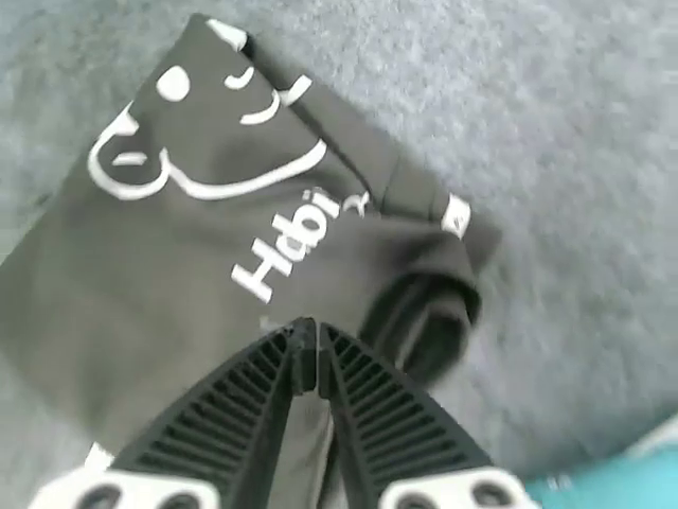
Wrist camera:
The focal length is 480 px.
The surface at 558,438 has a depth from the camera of 9 inches.
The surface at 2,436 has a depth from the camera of 8 inches.
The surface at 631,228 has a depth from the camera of 9 inches.
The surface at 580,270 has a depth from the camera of 9 inches.
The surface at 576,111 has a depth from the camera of 9 inches.
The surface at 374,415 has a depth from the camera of 4 inches.
